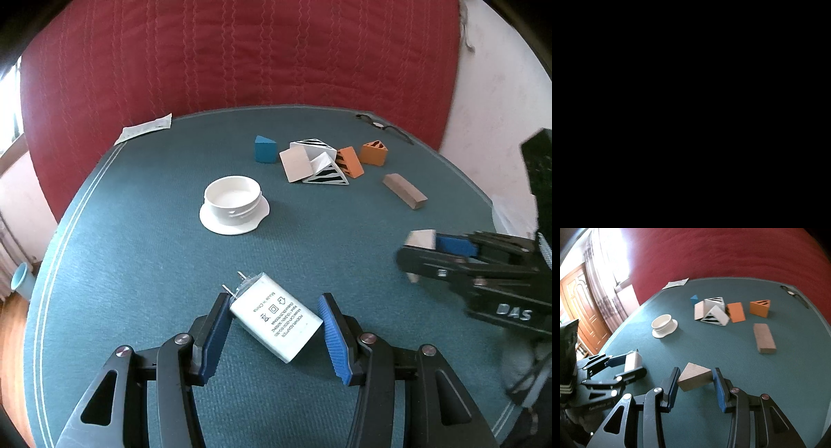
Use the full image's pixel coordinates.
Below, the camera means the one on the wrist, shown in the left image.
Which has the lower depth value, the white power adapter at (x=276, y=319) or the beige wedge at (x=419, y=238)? white power adapter
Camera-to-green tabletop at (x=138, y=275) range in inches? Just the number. 5.5
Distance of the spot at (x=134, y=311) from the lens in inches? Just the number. 4.8
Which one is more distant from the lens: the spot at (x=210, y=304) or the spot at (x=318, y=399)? spot at (x=210, y=304)
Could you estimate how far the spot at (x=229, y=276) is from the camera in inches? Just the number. 5.8
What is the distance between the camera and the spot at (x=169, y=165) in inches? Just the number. 10.2
